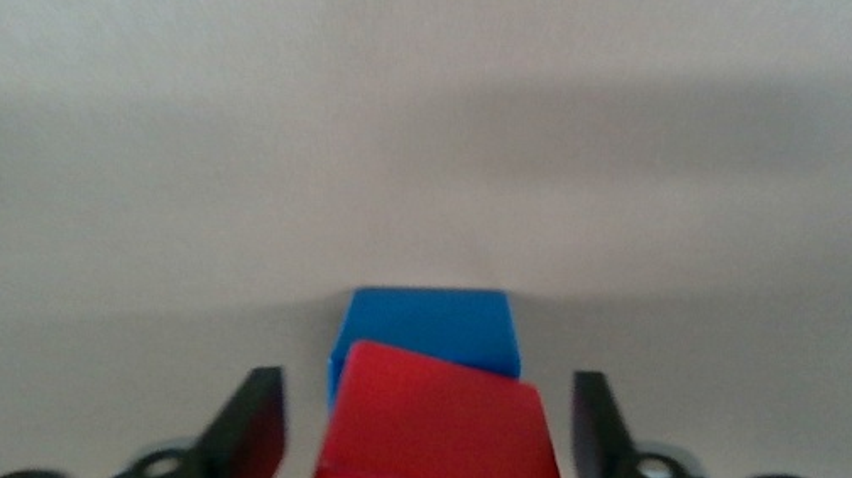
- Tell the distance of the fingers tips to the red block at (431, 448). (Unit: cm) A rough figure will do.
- roughly 3 centimeters
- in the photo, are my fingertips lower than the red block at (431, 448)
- no
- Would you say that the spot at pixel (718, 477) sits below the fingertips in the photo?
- yes
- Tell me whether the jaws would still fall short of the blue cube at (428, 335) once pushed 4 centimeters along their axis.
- no
